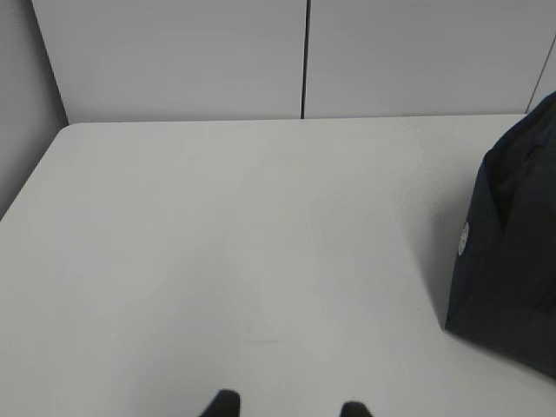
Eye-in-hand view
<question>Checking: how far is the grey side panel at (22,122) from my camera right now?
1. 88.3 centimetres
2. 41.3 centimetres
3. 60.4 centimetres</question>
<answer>3.</answer>
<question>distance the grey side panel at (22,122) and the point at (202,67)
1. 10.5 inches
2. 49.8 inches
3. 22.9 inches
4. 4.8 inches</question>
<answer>1.</answer>
